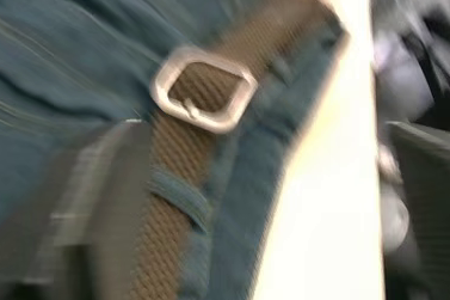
measured depth of the silver buckle (centimetres)	23
true width of the silver buckle (centimetres)	5
